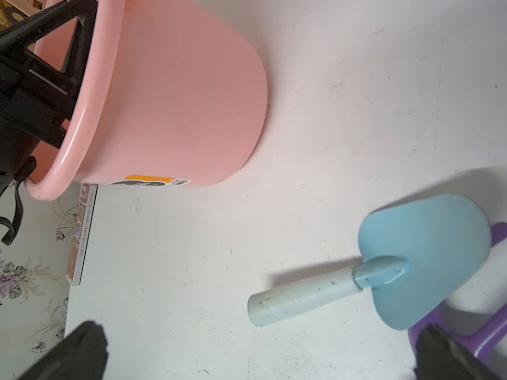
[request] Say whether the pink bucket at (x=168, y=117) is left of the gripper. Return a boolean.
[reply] true
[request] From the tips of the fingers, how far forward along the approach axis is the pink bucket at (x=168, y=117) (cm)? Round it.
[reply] Something like 18 cm.
